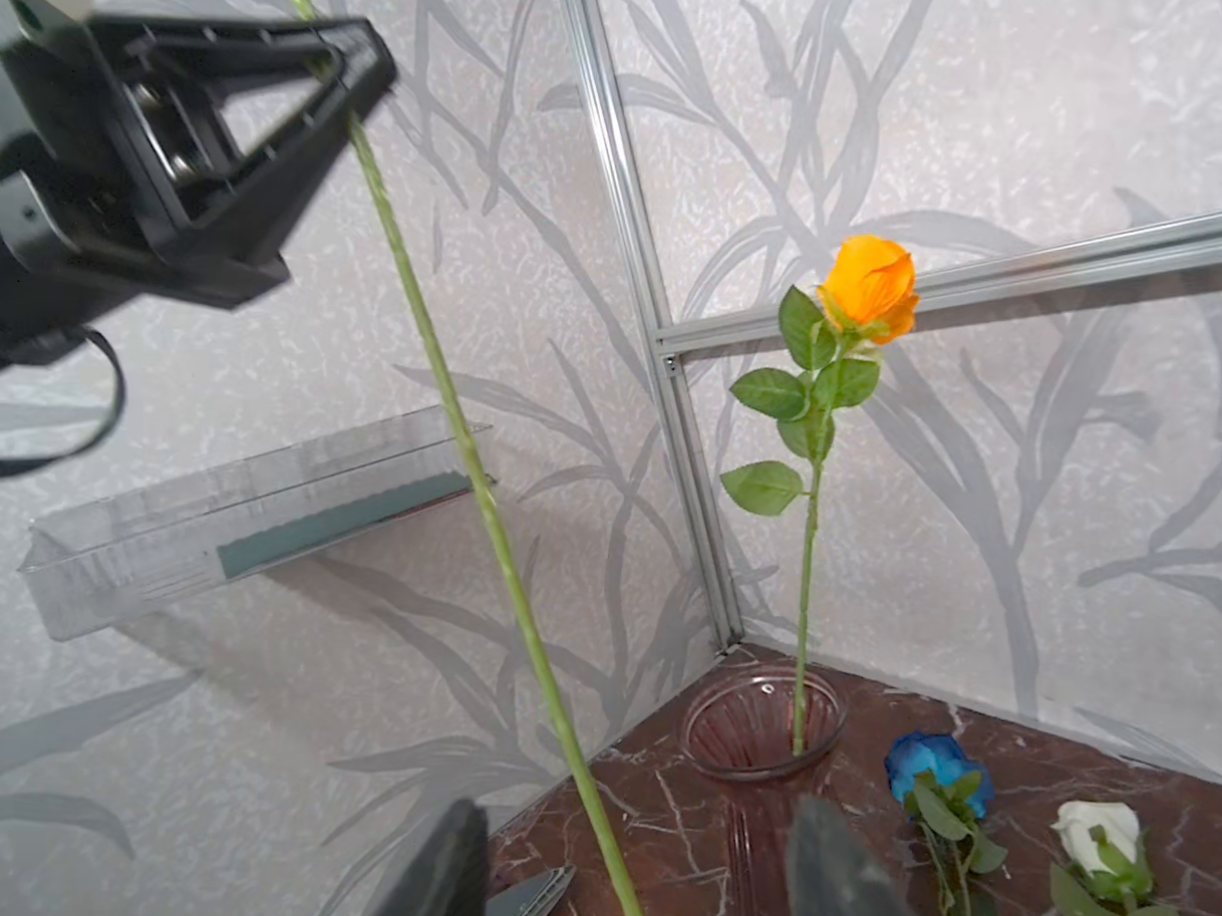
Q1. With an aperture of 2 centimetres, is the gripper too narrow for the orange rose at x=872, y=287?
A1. Yes.

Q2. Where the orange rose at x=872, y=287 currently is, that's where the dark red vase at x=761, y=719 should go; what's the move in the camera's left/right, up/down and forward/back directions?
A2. Right: 7.5 centimetres, up: 25.5 centimetres and forward: 1.6 centimetres.

